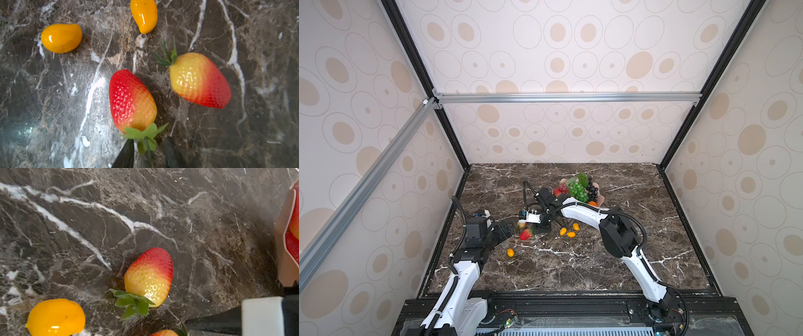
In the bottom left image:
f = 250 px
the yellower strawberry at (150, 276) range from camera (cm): 20.0
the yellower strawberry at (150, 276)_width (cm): 3.9
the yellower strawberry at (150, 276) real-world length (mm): 61
